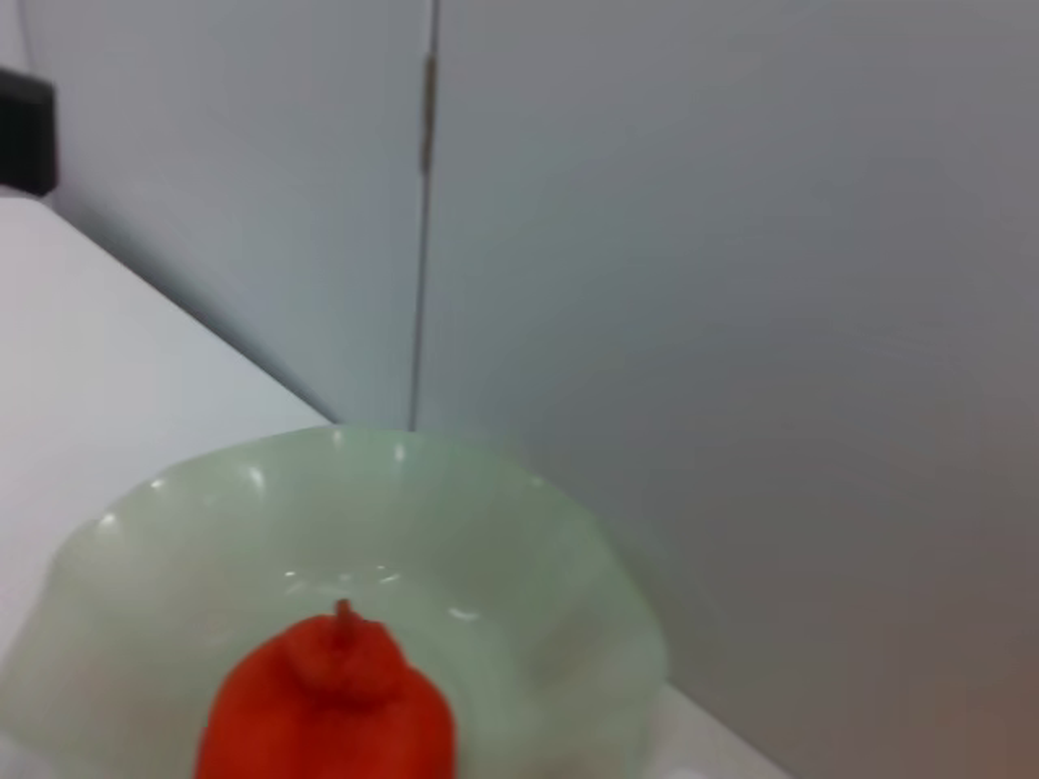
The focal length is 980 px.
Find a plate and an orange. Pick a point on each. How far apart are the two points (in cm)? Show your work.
Plate: pixel (538, 570), depth ≈ 39.7 cm
Orange: pixel (333, 708), depth ≈ 31.2 cm
Offset across the image ≈ 7.1 cm
Depth offset = 39.7 - 31.2 = 8.5 cm
Straight-line distance = sqrt(offset across the image^2 + depth offset^2) = sqrt(7.1^2 + 8.5^2) = 11.1 cm
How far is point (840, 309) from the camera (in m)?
0.287
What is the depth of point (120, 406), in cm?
50.8
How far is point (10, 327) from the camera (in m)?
0.552
